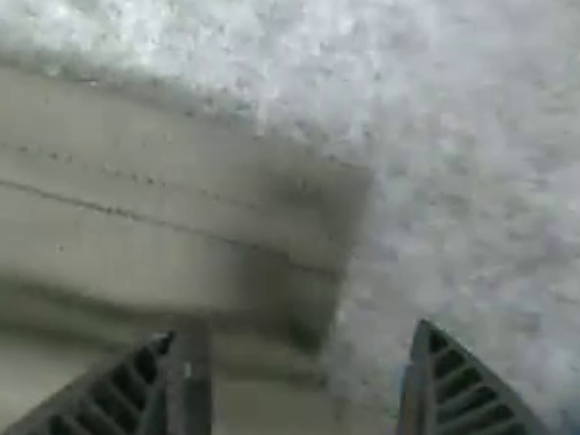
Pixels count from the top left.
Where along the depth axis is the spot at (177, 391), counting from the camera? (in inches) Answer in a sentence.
The spot at (177, 391) appears at a camera distance of 4.8 in.
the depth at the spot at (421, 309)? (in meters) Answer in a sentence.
The camera sees the spot at (421, 309) at a depth of 0.157 m.
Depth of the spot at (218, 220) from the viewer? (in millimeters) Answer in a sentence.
Measured from the camera, the spot at (218, 220) is 141 mm away.
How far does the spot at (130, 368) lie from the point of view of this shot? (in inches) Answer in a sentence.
The spot at (130, 368) appears at a camera distance of 4.7 in.
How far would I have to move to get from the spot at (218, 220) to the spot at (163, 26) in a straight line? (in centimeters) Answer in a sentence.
The estimated distance from the spot at (163, 26) to the spot at (218, 220) is 3.3 cm.
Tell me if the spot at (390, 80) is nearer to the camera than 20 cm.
Yes
